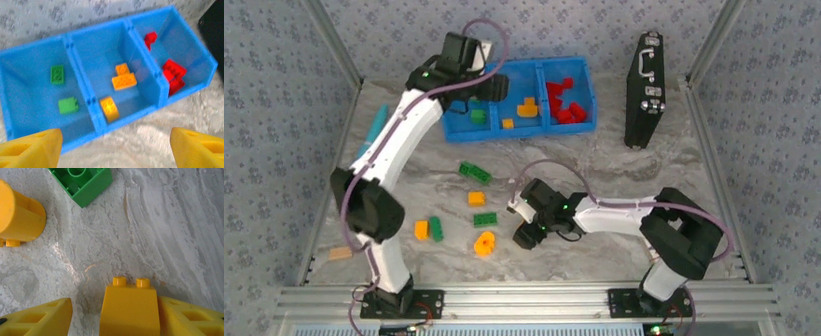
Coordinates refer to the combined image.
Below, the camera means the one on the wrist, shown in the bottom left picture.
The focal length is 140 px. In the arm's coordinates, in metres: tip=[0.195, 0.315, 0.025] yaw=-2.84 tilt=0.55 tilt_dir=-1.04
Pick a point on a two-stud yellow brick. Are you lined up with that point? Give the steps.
Two-stud yellow brick: at (129, 308)
Going straight down, the gripper lands at: (113, 303)
Offset right in the picture ≈ 0.011 m
Offset up in the picture ≈ 0.001 m
Picture right, in the arm's axes = (cos(yaw), sin(yaw)) = (cos(-2.84), sin(-2.84)) = (-0.955, -0.297)
Picture up, in the arm's axes = (-sin(yaw), cos(yaw)) = (0.297, -0.955)
Move = offset right · picture right + offset up · picture up = 0.011 · (-0.955, -0.297) + 0.001 · (0.297, -0.955) = (-0.010, -0.004) m
Target = tip + move = (0.195, 0.315) + (-0.010, -0.004) = (0.185, 0.311) m
Distance to move = √((-0.010)² + (-0.004)²) = 0.011 m
Lined up (within 0.02 m)? 0.011 < 0.02, so yes
